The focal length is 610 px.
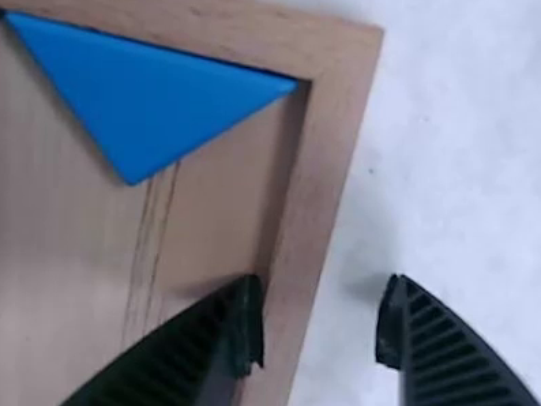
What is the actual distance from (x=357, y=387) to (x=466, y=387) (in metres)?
0.042

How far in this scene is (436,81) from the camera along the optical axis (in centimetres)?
10.6

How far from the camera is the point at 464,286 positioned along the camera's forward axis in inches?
4.73

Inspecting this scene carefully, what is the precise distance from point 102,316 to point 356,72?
0.228 ft

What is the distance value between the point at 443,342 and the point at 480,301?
0.024 m

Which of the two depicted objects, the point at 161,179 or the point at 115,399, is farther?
the point at 161,179

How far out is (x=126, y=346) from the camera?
0.127 metres

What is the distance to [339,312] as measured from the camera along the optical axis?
0.406 feet

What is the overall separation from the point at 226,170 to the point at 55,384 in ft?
0.204

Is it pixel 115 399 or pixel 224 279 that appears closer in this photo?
pixel 115 399

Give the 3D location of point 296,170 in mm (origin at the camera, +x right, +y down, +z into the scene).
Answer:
(5, -6, 108)

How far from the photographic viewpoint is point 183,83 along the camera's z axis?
0.339 feet

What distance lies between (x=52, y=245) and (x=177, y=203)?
27 millimetres

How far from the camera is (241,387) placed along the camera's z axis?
12.7 centimetres

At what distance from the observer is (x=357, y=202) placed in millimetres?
115

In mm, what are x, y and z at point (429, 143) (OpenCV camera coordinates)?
(29, -11, 110)

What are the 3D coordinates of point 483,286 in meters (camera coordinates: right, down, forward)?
(0.042, 0.017, 0.120)

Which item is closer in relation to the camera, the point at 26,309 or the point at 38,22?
the point at 38,22

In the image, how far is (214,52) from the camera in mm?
101

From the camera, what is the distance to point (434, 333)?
0.103m

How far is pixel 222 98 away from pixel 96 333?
0.057 metres
